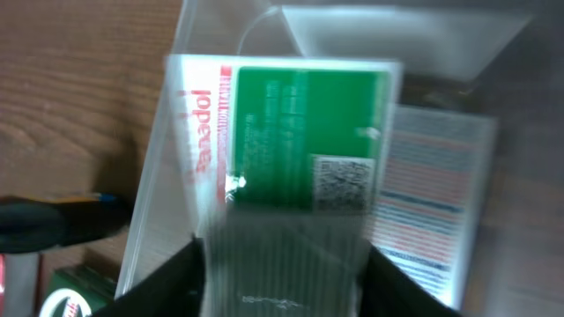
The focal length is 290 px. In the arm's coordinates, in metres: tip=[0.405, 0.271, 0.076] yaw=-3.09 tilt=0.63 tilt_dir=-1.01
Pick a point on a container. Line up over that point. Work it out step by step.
Container: at (509, 77)
Going straight down, the gripper lands at: (278, 262)
Offset right in the picture ≈ 0.099 m
Offset up in the picture ≈ 0.084 m
Picture right, in the arm's axes = (cos(yaw), sin(yaw)) = (cos(-3.09), sin(-3.09)) = (-0.999, -0.052)
Picture up, in the arm's axes = (-sin(yaw), cos(yaw)) = (0.052, -0.999)
Move = offset right · picture right + offset up · picture up = 0.099 · (-0.999, -0.052) + 0.084 · (0.052, -0.999) = (-0.095, -0.089) m
Target = tip + move = (0.405, 0.271) + (-0.095, -0.089) = (0.310, 0.182) m
Distance to move = √((-0.095)² + (-0.089)²) = 0.130 m
Lined up already (within 0.02 m)? 0.130 ≥ 0.02, so no
